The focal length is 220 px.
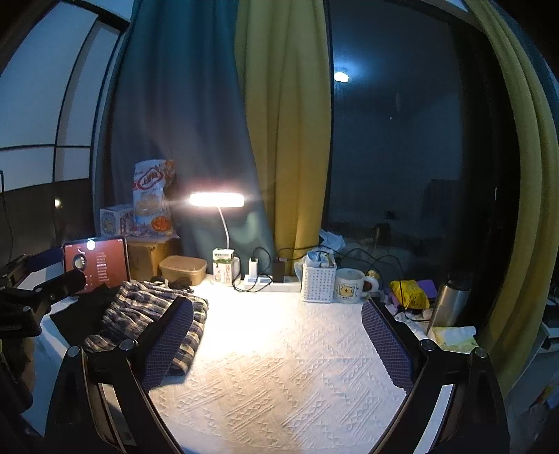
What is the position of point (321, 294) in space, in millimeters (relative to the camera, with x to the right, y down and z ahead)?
(128, 165, 607)

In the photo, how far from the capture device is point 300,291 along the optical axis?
2.217 feet

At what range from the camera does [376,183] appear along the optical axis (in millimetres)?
688

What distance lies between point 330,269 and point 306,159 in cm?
31.0

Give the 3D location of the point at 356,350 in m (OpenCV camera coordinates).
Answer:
(0.173, 0.246, 0.408)

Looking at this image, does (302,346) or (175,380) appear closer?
(175,380)

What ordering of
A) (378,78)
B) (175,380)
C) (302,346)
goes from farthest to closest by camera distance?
1. (378,78)
2. (302,346)
3. (175,380)

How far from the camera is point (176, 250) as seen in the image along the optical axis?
78.0 centimetres

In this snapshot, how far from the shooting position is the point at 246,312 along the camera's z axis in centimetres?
55.6

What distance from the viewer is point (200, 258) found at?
74.5 centimetres

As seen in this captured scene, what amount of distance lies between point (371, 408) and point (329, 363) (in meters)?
0.138

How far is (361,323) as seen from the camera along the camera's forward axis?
0.500 metres

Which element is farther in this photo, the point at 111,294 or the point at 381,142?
the point at 381,142

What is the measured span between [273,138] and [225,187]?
8.03 inches

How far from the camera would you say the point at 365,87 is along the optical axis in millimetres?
628

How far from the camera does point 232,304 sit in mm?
588

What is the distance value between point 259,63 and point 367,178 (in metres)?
0.520

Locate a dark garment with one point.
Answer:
[84,310]
